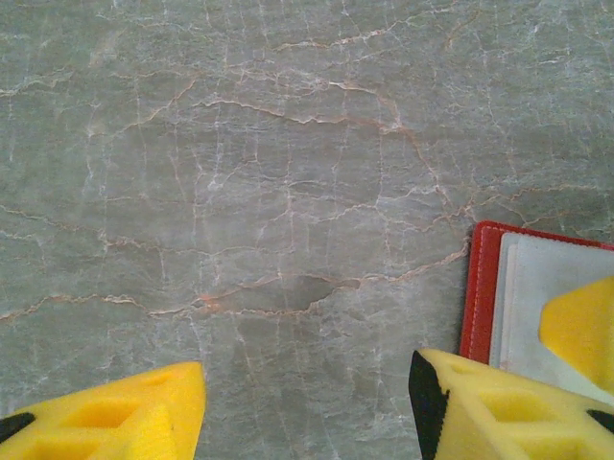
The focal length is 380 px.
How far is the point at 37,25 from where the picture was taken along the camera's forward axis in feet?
0.66

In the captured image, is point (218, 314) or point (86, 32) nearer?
point (218, 314)

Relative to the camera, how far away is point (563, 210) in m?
0.18

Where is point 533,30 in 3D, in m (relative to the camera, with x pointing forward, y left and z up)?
(0.195, -0.121, 0.105)

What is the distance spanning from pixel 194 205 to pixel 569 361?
159 mm

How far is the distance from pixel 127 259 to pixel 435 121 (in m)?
0.17

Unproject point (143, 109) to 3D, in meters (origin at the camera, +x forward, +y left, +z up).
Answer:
(0.192, 0.081, 0.062)

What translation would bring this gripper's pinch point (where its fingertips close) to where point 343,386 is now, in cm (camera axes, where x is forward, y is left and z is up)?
(7.3, -1.7, -3.4)

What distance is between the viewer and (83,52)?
19.8 cm

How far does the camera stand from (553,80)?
190 millimetres

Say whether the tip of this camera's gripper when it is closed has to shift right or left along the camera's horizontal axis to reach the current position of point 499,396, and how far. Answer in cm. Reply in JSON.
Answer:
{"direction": "right", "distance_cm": 3.6}

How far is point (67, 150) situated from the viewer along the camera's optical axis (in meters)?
0.19

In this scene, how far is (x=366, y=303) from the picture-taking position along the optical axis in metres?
0.17

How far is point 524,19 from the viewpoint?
0.20 m

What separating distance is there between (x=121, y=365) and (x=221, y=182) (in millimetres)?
96

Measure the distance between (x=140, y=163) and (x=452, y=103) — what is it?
15.9cm

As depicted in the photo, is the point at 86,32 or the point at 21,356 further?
the point at 86,32

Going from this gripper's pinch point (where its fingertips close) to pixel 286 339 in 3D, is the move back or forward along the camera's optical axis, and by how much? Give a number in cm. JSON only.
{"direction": "forward", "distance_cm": 7.7}

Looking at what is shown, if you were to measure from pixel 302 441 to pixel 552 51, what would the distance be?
22.7cm

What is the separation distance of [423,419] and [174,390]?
5.5 centimetres

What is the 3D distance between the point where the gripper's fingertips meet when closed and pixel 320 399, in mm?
83

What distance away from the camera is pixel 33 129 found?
0.19 meters

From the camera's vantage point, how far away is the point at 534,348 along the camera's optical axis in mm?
167

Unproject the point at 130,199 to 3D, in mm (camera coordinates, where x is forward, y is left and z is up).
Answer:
(183, 84, 15)

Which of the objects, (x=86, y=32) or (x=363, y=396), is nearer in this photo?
(x=363, y=396)
